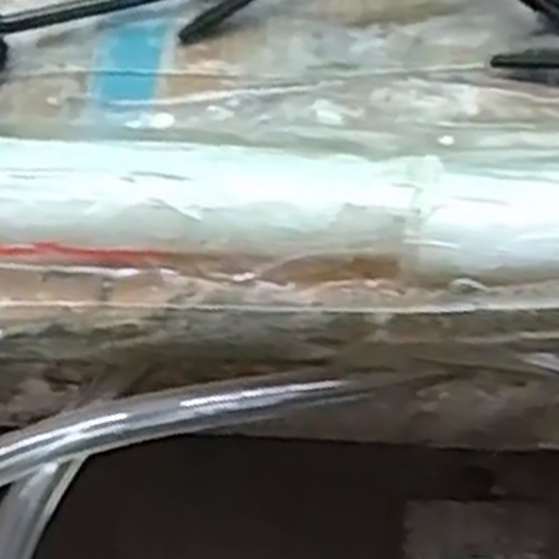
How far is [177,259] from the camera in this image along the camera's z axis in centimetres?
21.0

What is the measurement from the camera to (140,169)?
0.210 metres

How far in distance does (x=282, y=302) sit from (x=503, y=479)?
0.094 metres

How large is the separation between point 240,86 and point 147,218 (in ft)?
0.179

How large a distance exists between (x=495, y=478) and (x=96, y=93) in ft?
0.426

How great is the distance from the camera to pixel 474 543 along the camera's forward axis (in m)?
0.267

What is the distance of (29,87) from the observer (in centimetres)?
25.2

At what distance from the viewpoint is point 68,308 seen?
215 mm

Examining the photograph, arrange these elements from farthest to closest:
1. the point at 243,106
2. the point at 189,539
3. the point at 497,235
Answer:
1. the point at 189,539
2. the point at 243,106
3. the point at 497,235

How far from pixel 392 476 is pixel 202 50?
11.0 centimetres

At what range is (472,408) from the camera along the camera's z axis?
0.301 metres

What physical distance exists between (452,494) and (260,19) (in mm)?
120

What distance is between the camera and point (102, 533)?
0.906 ft

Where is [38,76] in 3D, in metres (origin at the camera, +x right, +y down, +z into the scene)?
(-0.054, -0.045, 0.255)

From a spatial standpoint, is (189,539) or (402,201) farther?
(189,539)

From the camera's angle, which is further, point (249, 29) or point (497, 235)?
point (249, 29)

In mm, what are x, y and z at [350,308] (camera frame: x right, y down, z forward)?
(13, 5, 210)

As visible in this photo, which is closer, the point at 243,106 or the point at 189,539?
the point at 243,106

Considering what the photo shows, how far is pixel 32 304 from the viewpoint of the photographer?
214 mm

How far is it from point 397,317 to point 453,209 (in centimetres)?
2.2

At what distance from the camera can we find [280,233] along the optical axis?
20.7cm

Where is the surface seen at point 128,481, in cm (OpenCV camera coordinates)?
(-3.7, 5.0, 28.1)

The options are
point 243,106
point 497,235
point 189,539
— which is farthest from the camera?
point 189,539
